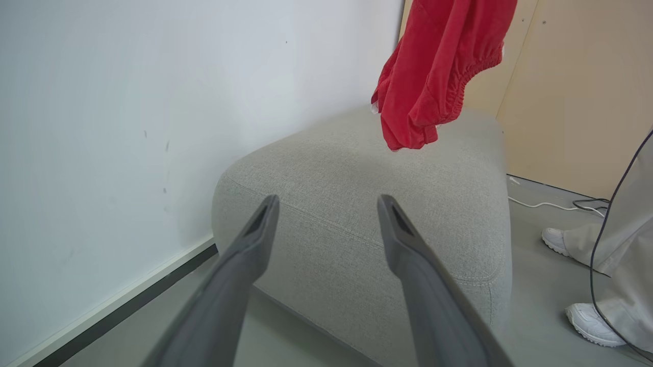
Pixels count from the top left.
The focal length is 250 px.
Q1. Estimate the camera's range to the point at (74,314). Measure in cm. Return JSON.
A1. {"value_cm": 42.5}

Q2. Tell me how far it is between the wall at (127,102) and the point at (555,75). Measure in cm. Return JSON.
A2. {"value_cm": 161.7}

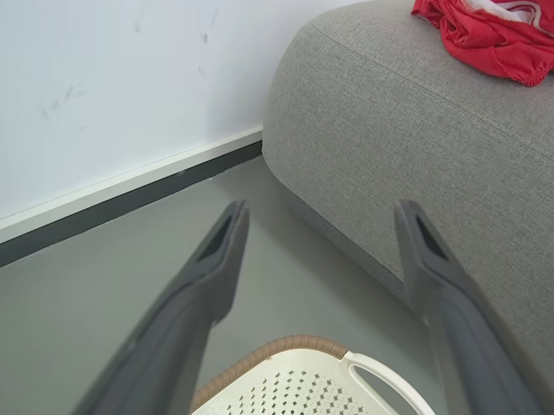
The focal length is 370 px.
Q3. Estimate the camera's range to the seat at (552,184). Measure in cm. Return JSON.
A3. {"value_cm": 28.4}

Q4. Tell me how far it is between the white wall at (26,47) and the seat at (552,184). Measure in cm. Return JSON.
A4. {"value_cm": 50.9}

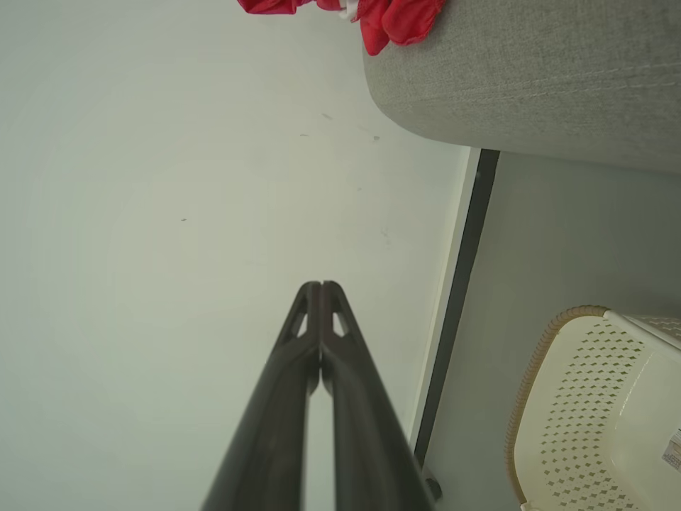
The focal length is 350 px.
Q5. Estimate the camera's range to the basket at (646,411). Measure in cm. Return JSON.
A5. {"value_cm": 40.1}

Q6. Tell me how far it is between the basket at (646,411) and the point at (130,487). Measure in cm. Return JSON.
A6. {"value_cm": 110.7}

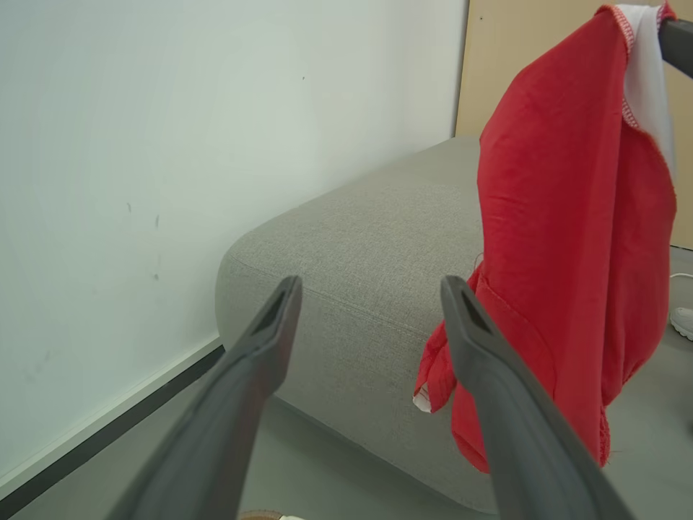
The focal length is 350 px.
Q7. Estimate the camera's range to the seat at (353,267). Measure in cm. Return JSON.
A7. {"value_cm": 47.0}

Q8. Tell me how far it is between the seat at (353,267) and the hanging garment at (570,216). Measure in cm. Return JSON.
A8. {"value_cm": 29.5}

